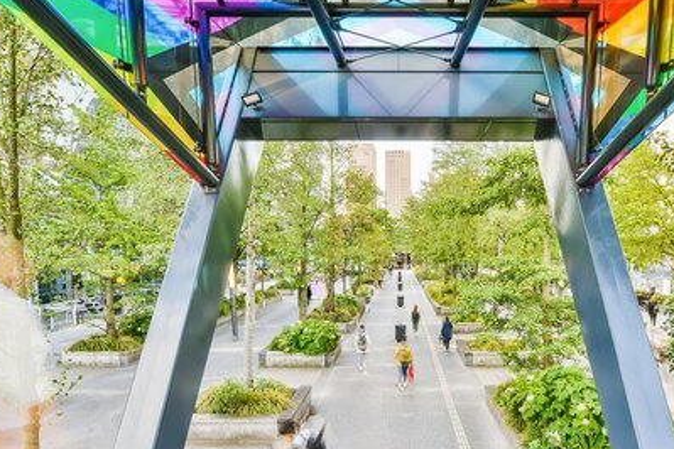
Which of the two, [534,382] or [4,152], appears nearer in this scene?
[4,152]

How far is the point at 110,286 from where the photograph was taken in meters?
16.3

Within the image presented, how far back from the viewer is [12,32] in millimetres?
5640

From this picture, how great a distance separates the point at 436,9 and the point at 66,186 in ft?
16.3

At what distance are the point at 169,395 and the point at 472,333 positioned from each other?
17.1m

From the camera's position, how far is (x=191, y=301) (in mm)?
5835

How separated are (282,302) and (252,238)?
2173 cm

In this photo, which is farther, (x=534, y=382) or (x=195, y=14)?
(x=534, y=382)

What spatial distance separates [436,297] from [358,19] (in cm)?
2675

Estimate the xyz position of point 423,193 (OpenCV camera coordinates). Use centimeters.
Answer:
(612, -217, 3515)

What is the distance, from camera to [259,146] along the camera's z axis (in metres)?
7.68

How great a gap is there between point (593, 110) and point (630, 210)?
6541mm

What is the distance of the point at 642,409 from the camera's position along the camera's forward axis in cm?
482

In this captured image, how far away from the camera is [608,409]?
5.27 meters

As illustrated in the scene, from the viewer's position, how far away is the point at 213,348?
20.5 m

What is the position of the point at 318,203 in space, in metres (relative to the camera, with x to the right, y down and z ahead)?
(-0.61, -0.76, 18.82)

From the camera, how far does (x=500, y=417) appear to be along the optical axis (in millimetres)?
10770

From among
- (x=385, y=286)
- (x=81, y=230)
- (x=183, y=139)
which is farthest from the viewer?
(x=385, y=286)

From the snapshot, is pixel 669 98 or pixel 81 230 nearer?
pixel 669 98

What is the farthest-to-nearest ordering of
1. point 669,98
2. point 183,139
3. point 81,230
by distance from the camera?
point 81,230 → point 183,139 → point 669,98

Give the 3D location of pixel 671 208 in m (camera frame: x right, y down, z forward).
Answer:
(6.36, -0.31, 9.01)

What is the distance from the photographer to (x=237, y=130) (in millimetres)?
6785

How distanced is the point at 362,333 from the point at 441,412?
15.1ft
